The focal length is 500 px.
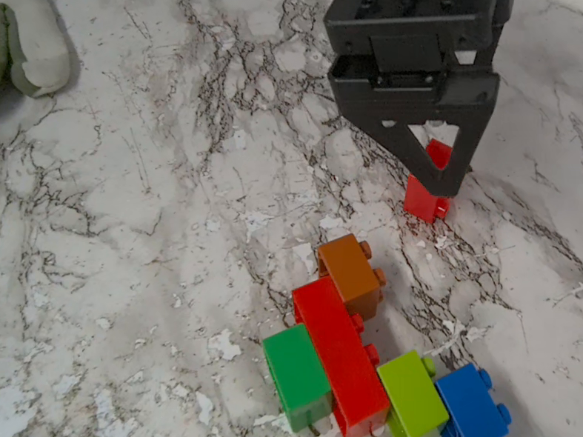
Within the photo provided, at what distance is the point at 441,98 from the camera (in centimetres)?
18.3

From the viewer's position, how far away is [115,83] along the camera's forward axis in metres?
0.366

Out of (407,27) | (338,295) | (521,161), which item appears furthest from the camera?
(521,161)

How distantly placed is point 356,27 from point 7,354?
0.211m

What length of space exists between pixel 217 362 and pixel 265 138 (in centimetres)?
13.8

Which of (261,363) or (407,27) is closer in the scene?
(407,27)

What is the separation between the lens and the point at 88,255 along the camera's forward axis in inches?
11.56

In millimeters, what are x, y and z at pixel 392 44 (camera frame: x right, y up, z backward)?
(38, 59, -179)

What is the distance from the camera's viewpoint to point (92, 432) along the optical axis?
0.243m

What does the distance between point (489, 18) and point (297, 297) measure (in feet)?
0.448

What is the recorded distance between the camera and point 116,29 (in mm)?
398

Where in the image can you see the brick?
(422, 203)

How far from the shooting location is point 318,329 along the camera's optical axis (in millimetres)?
223

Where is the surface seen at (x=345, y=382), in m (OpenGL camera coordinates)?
(0.024, -0.064, -0.209)

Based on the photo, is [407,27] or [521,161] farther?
[521,161]

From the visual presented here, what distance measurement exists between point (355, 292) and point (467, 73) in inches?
4.12

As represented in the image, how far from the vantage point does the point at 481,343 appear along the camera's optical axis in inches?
9.58

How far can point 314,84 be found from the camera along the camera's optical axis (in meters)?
0.359
